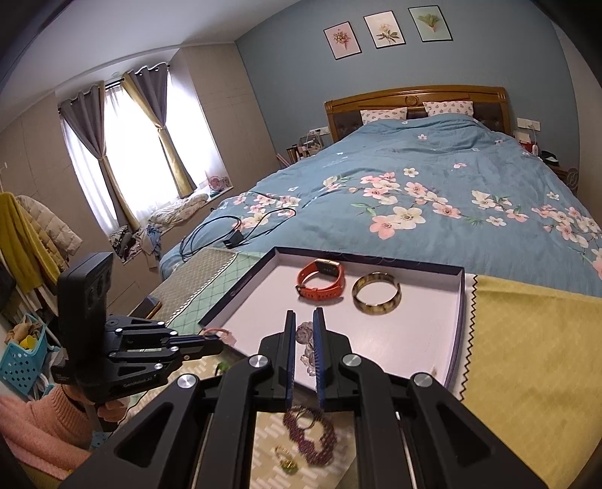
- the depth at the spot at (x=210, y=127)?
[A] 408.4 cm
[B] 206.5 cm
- [B]
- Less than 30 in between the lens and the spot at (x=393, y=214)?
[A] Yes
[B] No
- [A]
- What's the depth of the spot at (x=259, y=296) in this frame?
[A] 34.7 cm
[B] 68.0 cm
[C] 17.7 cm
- [A]
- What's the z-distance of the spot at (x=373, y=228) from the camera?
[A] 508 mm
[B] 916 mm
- [A]
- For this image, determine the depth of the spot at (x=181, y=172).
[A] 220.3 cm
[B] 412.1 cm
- [A]
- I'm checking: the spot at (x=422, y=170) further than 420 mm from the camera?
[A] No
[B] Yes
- [B]
